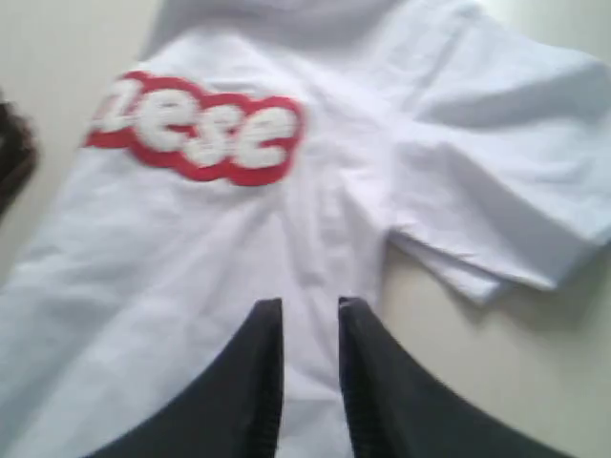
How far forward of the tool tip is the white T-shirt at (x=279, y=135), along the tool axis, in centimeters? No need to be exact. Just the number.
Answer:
21
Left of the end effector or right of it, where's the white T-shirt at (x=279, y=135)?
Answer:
left
